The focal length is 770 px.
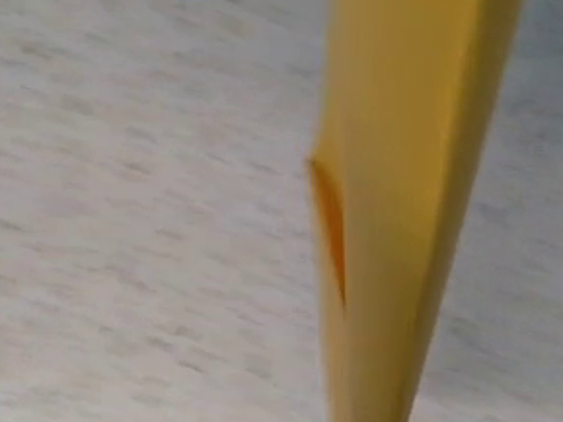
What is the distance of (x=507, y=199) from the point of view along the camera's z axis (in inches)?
9.00

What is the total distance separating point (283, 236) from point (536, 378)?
9.0cm

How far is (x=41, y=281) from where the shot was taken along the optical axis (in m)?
0.25

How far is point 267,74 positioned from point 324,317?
0.08 meters

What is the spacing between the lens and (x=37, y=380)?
9.68 inches

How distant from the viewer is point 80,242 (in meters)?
0.24

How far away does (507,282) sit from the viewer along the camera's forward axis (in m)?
0.23

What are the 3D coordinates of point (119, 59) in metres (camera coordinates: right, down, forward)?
(-0.049, -0.046, 0.246)

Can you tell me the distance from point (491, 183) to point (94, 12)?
13.3 centimetres

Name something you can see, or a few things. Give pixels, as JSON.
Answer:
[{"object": "paper plane", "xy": [435, 100]}]

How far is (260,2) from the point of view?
24.0cm

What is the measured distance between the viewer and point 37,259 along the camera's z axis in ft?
0.81

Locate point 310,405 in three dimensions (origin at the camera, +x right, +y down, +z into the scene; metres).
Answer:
(0.009, 0.061, 0.234)

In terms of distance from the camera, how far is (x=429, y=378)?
0.23 metres

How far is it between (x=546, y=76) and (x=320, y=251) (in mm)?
87
